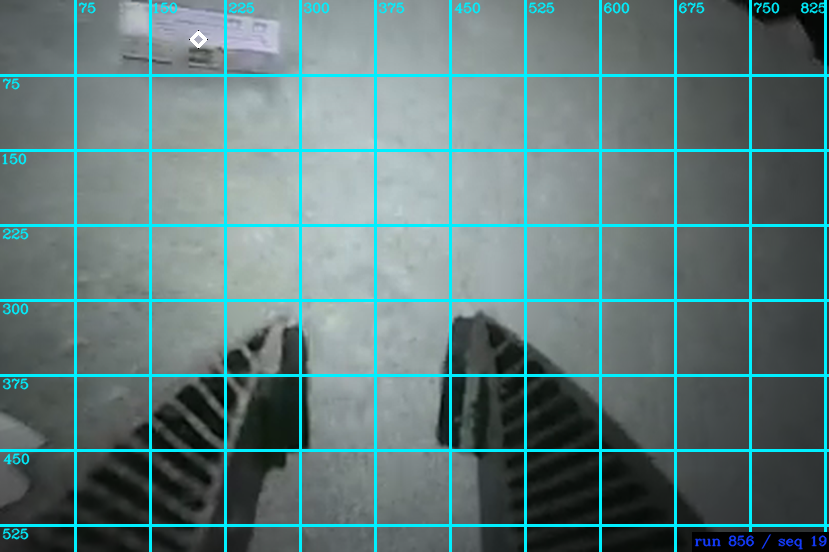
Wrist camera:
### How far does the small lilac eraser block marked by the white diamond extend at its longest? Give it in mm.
close to 62 mm

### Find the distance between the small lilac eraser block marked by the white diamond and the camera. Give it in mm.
Its depth is about 367 mm.

